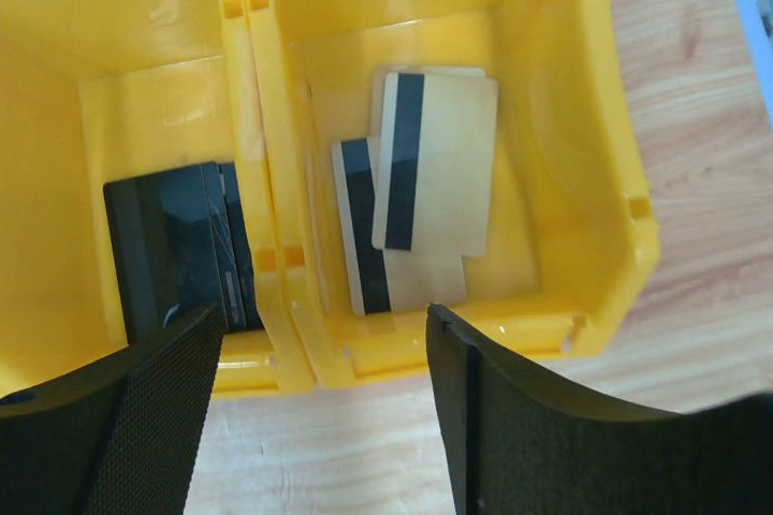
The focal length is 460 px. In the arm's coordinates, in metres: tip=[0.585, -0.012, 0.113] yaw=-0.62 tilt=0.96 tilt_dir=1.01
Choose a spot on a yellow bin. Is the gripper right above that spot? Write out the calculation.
Yellow bin: pixel (556, 281)
Where the gripper would land: (328, 314)
Gap right in the image ≈ 0.095 m
Gap up in the image ≈ 0.013 m
Image right, in the arm's axes = (cos(yaw), sin(yaw)) = (cos(-0.62), sin(-0.62)) = (0.814, -0.581)
Image up, in the arm's axes = (-sin(yaw), cos(yaw)) = (0.581, 0.814)
Move = gap right × image right + gap up × image up = 0.095 × (0.814, -0.581) + 0.013 × (0.581, 0.814) = (0.085, -0.045) m
Target = tip + move = (0.585, -0.012) + (0.085, -0.045) = (0.670, -0.057) m
Distance to move = √(0.085² + (-0.045)²) = 0.096 m
Lined up (within 0.02 m)? 0.096 ≥ 0.02, so no
